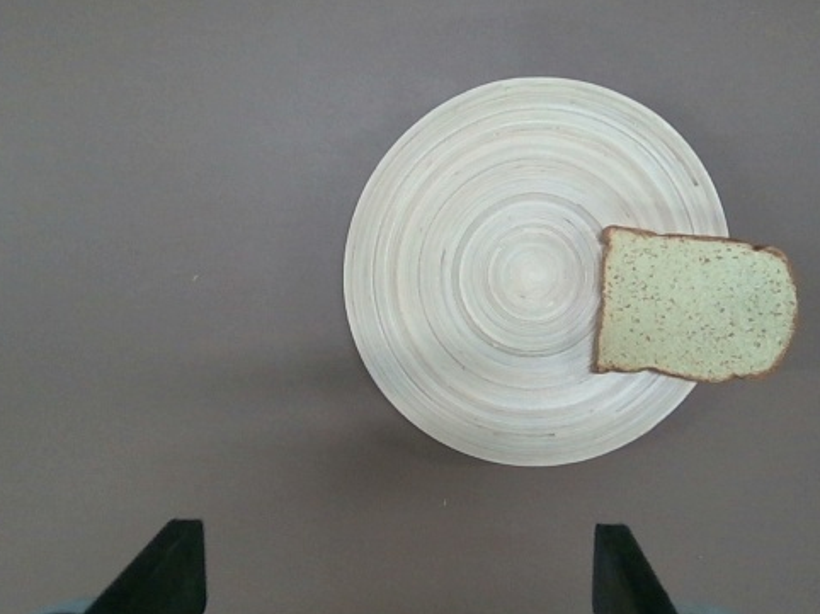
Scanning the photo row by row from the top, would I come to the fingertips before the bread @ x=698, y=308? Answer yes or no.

No.

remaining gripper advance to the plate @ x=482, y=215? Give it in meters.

In the gripper's forward direction, the gap from the tips to the plate @ x=482, y=215 measures 0.369 m.

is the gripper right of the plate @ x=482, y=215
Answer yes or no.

no

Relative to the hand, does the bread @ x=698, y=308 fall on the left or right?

From the hand's current position, the bread @ x=698, y=308 is to the right.

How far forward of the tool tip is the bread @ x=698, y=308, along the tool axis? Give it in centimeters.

Moving straight along its axis, the tool tip reaches the level of the bread @ x=698, y=308 after 33.3 cm.

